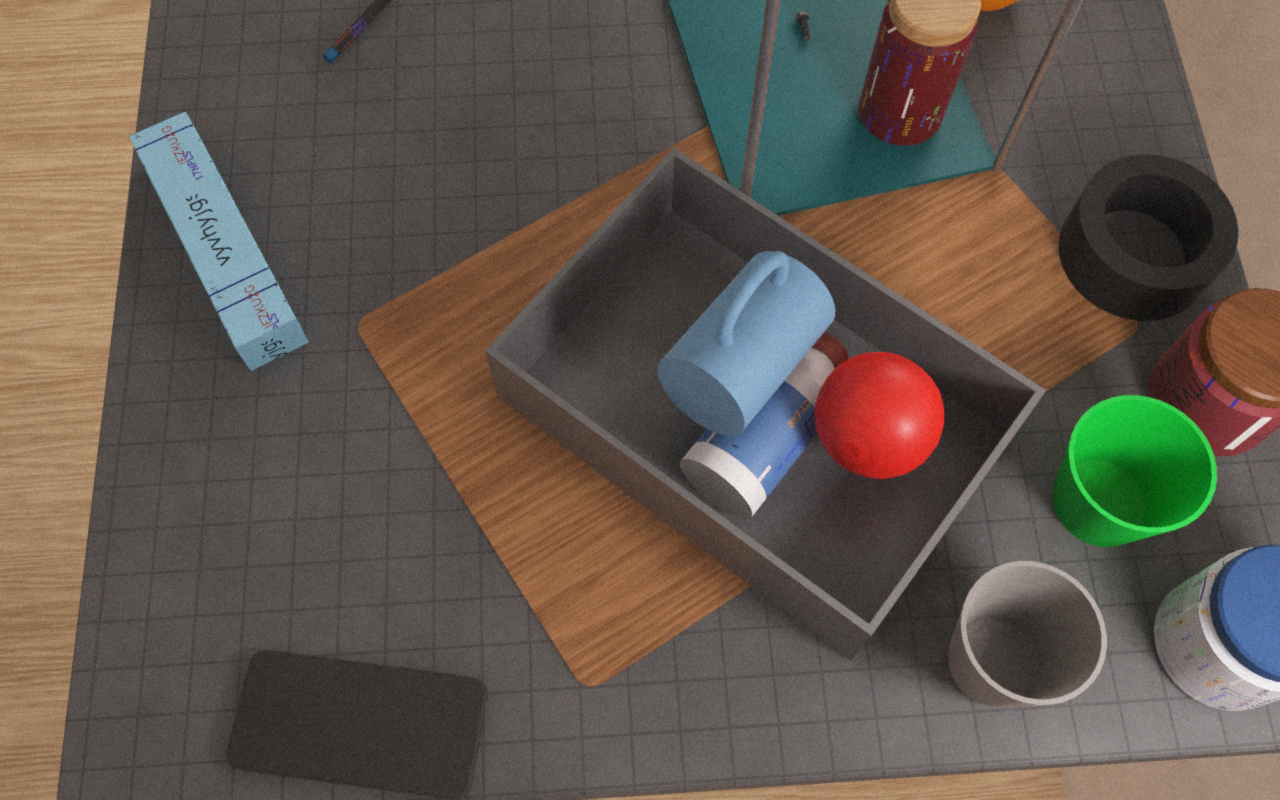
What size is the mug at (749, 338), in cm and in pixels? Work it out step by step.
Physical size ≈ 11.9 cm
Edges: (686, 413), (809, 270)
Apparent size = √((809 − 686)² + (413 − 270)²) = 189 px
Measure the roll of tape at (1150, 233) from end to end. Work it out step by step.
Physical size ≈ 12.1 cm
Edges: (1105, 310), (1192, 166)
Apparent size = √((1192 − 1105)² + (310 − 166)²) = 168 px
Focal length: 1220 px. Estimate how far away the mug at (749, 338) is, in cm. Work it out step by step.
Depth = focal length × physical size / apparent size = 1220 × 11.9 / 189 = 76.8 cm
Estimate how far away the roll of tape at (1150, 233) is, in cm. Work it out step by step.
Depth = focal length × physical size / apparent size = 1220 × 12.1 / 168 = 87.9 cm
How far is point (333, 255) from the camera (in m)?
0.91
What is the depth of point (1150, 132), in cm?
95.0
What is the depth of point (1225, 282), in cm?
89.8
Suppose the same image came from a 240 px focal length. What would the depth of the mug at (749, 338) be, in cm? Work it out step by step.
Depth = focal length × physical size / apparent size = 240 × 11.9 / 189 = 15.1 cm
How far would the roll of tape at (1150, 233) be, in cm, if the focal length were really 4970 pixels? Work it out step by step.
Depth = focal length × physical size / apparent size = 4970 × 12.1 / 168 = 358.0 cm
